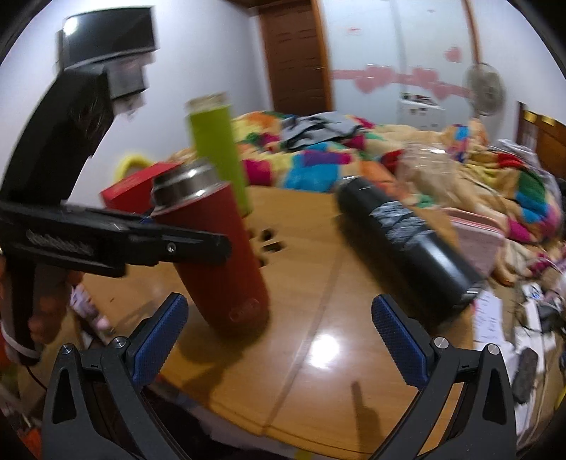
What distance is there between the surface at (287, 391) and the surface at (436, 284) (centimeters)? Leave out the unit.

13.6

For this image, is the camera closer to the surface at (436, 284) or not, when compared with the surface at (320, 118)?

yes

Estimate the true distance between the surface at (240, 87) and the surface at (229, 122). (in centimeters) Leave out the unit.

239.5

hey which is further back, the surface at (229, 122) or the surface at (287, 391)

surface at (229, 122)

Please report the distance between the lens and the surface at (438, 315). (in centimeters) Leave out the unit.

12.1

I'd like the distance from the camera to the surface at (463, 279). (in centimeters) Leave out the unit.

11.4

